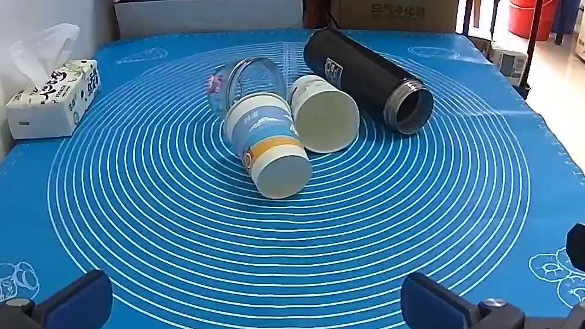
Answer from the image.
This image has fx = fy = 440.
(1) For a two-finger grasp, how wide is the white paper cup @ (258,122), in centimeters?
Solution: Somewhere near 5.5 cm.
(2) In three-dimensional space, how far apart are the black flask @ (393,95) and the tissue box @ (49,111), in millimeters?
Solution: They're about 393 mm apart.
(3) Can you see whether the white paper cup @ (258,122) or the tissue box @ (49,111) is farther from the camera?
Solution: the tissue box
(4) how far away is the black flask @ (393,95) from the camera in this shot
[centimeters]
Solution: The camera is 44.2 cm from the black flask @ (393,95).
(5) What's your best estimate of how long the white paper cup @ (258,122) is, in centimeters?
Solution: Somewhere around 10.4 cm.
